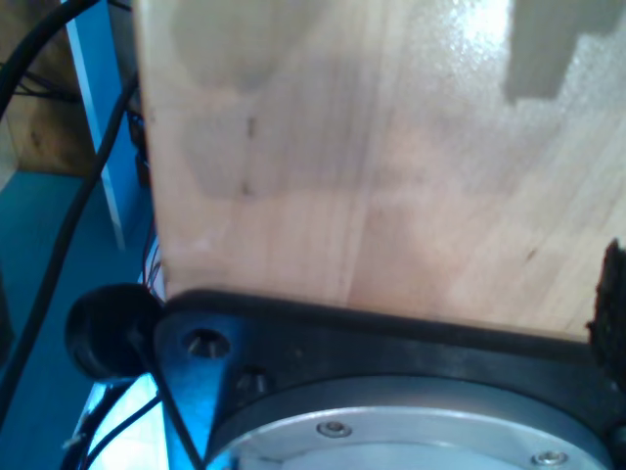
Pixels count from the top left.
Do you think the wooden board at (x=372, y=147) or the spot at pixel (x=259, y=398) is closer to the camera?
The wooden board at (x=372, y=147).
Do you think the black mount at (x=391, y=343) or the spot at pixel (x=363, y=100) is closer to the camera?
The spot at pixel (x=363, y=100).
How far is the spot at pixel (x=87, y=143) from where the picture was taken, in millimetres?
Approx. 1172mm.
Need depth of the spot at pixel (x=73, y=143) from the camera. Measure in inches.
Approx. 46.3in.
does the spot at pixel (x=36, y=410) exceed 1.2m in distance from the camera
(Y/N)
N.
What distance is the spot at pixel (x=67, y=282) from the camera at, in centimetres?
Approx. 102.4cm.
